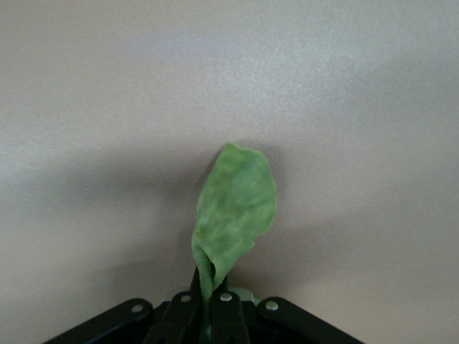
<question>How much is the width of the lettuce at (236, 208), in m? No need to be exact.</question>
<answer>Around 0.03 metres, I'd say.</answer>
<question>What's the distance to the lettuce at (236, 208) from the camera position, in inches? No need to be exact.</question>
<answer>About 6 inches from the camera.</answer>
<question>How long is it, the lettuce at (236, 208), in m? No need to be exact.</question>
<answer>Around 0.07 metres long.</answer>
